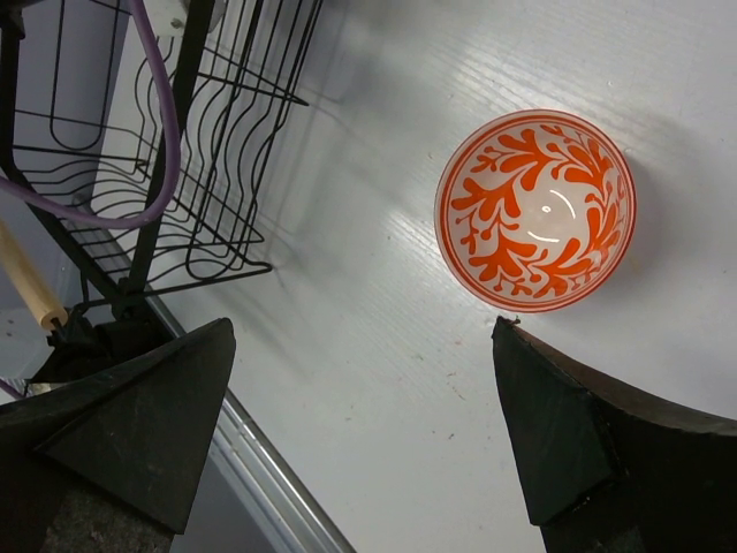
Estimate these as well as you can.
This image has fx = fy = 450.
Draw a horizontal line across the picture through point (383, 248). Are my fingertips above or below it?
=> below
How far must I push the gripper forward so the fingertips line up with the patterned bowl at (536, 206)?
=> 145 millimetres
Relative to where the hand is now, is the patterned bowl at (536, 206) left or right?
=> right
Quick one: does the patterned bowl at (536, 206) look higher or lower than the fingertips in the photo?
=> higher
